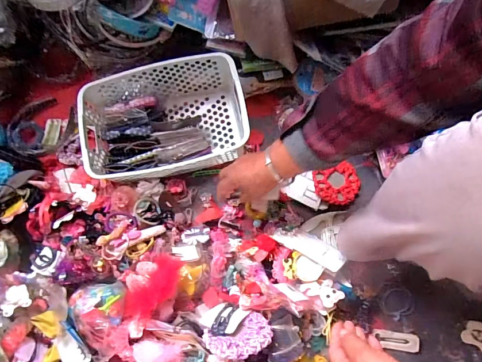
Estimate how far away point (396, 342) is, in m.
0.560
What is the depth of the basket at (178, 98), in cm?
63.4
